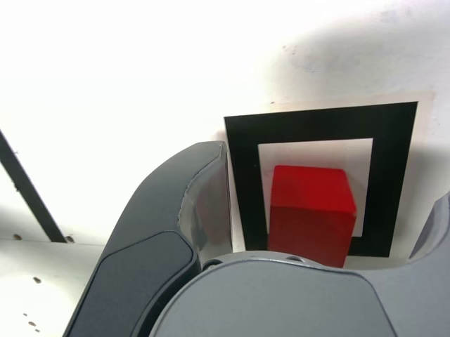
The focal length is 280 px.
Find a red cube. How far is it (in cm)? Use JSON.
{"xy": [313, 208], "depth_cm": 12.9}
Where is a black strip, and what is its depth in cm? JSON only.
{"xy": [22, 182], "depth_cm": 22.5}
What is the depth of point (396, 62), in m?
0.125
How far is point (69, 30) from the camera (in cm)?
15.1
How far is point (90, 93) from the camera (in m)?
0.169
